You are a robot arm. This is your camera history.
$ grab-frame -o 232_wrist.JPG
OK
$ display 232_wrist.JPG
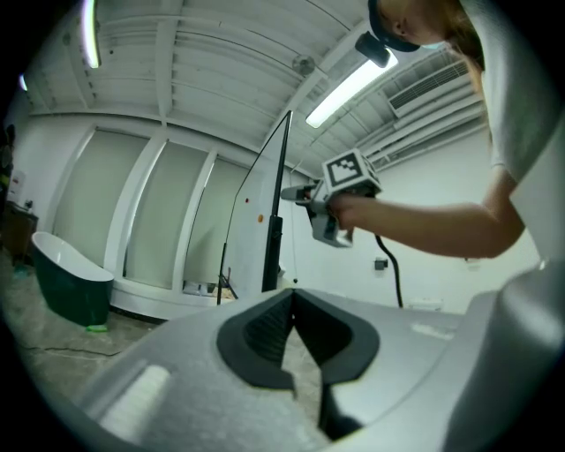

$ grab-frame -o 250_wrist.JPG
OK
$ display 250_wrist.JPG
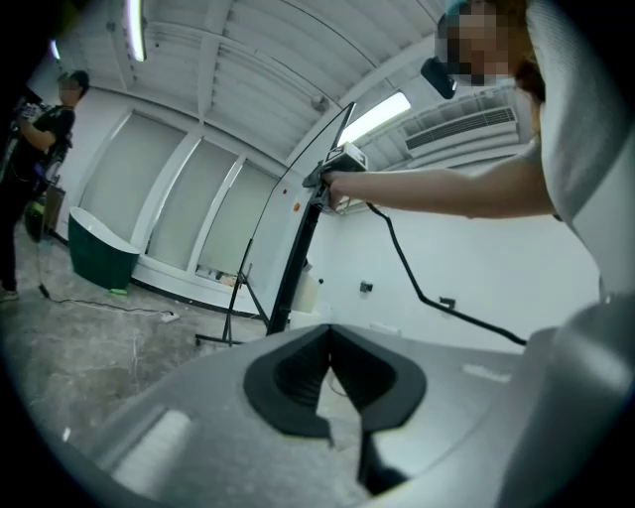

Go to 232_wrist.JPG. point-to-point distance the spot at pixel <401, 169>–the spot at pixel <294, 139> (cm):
154
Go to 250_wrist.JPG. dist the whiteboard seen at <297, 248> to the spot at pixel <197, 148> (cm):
273
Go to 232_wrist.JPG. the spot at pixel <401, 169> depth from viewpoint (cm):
137
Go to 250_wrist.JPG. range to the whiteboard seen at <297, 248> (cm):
30
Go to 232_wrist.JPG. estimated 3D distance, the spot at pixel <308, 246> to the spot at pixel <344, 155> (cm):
198
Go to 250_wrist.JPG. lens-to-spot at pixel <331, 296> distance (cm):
239
